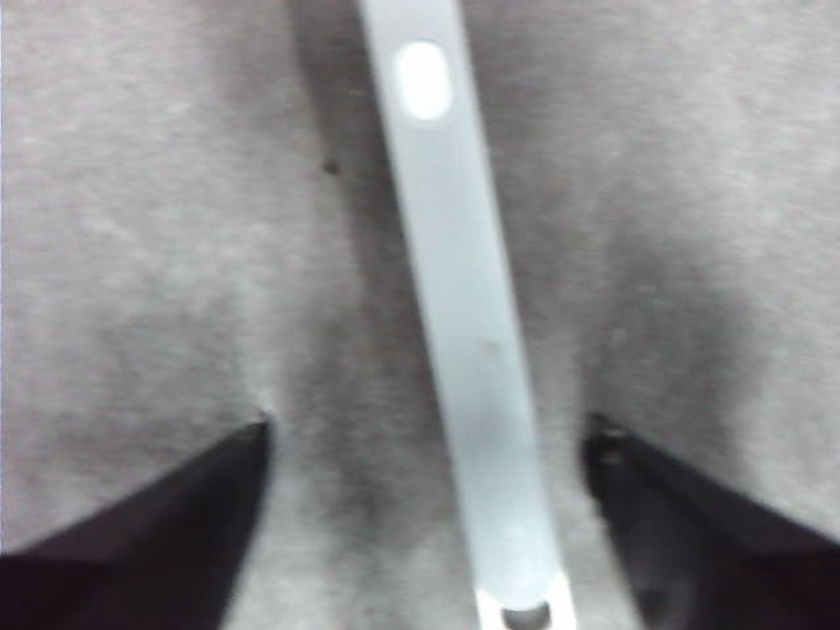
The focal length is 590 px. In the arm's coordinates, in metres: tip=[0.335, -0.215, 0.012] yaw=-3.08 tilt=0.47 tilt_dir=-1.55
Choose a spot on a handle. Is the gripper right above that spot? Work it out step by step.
Handle: pixel (453, 290)
Spot straight below the gripper: (429, 436)
Gap right in the picture ≈ 0.005 m
Gap up in the picture ≈ 0.029 m
Picture right, in the arm's axes = (cos(yaw), sin(yaw)) = (cos(-3.08), sin(-3.08)) = (-0.998, -0.062)
Picture up, in the arm's axes = (-sin(yaw), cos(yaw)) = (0.062, -0.998)
Move = gap right × picture right + gap up × picture up = 0.005 × (-0.998, -0.062) + 0.029 × (0.062, -0.998) = (-0.003, -0.029) m
New position = tip + move = (0.335, -0.215) + (-0.003, -0.029) = (0.332, -0.244) m
Length of the move = √((-0.003)² + (-0.029)²) = 0.029 m
Lined up (within 0.02 m)? 0.029 ≥ 0.02, so no
